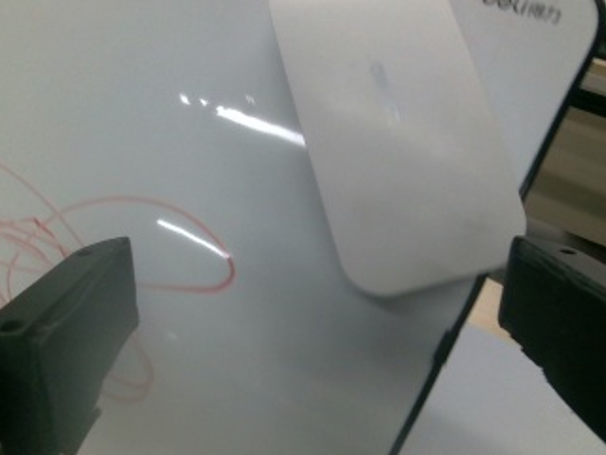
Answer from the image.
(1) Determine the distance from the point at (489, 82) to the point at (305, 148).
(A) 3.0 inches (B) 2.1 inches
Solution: (A) 3.0 inches
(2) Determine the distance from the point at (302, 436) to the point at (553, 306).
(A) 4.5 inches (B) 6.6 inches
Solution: (A) 4.5 inches
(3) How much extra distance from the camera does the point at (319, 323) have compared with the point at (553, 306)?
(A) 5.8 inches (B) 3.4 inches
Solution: (B) 3.4 inches
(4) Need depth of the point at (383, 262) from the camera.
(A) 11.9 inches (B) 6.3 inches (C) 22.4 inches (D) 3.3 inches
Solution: (B) 6.3 inches
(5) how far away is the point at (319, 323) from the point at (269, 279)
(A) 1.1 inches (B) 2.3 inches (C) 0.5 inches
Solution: (A) 1.1 inches
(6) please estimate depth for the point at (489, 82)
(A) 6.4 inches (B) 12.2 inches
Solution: (A) 6.4 inches
